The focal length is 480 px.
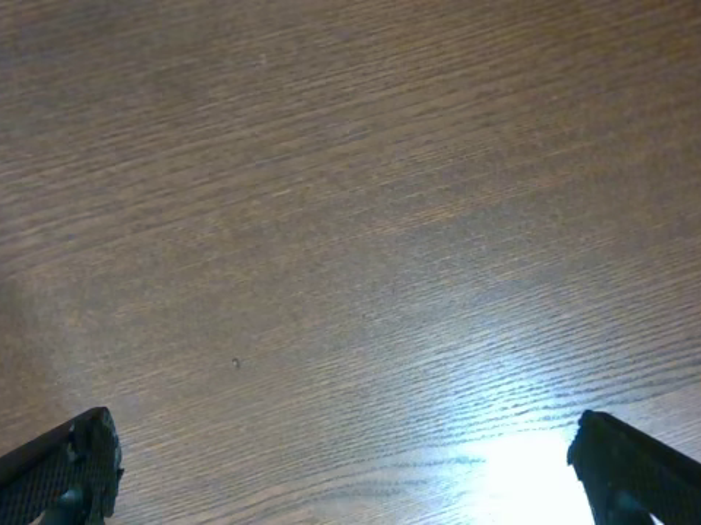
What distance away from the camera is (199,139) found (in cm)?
21.9

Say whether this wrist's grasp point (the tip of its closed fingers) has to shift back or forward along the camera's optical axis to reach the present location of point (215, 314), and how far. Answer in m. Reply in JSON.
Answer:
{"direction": "forward", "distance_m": 0.135}

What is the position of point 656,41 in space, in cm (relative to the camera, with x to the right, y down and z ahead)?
(15.7, -11.3, 24.2)

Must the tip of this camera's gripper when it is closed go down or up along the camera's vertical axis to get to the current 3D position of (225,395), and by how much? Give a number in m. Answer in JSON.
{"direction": "down", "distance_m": 0.032}

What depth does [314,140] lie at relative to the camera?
0.741 ft

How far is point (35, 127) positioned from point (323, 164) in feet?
0.428

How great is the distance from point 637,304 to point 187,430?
9.73 inches

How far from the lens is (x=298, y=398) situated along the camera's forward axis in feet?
0.791

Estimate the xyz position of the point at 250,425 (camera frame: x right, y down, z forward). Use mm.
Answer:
(-51, 83, 240)

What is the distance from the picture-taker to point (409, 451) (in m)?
0.253

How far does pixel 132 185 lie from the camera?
0.714 feet

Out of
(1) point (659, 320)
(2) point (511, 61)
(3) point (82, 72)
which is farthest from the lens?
(1) point (659, 320)

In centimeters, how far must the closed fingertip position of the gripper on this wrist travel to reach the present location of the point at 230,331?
14.9

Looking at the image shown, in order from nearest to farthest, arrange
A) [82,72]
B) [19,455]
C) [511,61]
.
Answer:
[19,455] < [82,72] < [511,61]

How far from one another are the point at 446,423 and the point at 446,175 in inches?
5.14

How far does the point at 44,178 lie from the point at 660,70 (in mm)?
307

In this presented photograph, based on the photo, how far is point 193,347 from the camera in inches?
9.09

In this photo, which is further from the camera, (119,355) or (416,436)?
(416,436)

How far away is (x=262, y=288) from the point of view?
0.231 meters

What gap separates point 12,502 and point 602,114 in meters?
0.273

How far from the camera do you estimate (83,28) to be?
0.677 feet

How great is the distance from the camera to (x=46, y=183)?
212mm

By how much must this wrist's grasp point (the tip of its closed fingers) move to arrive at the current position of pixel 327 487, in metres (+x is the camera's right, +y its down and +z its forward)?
(-0.011, 0.084, 0.154)

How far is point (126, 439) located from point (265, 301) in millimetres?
98

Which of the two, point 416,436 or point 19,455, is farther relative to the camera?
point 416,436

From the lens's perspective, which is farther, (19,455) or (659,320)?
(659,320)

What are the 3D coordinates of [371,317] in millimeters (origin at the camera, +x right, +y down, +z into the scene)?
(11, 28, 240)
